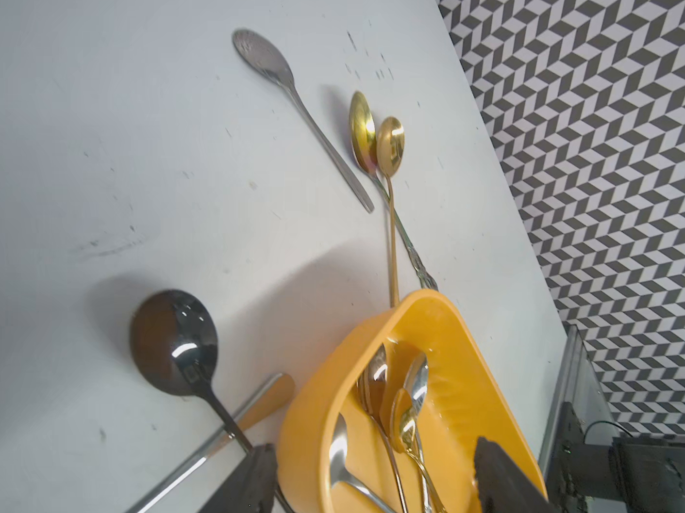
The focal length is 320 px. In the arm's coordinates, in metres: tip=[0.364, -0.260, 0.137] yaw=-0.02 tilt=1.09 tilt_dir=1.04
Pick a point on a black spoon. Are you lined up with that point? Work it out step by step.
Black spoon: pixel (174, 342)
Going straight down, the gripper lands at: (210, 437)
Offset right in the picture: about -0.032 m
Offset up in the picture: about 0.040 m
Picture right, in the arm's axes = (cos(yaw), sin(yaw)) = (cos(-0.02), sin(-0.02)) = (1.000, -0.020)
Picture up, in the arm's axes = (-sin(yaw), cos(yaw)) = (0.020, 1.000)
Move = offset right * picture right + offset up * picture up = -0.032 * (1.000, -0.020) + 0.040 * (0.020, 1.000) = (-0.031, 0.041) m
Target = tip + move = (0.364, -0.260) + (-0.031, 0.041) = (0.333, -0.219) m
Distance to move = sqrt((-0.031)^2 + 0.041^2) = 0.051 m
Lined up (within 0.02 m)? 0.051 >= 0.02, so no
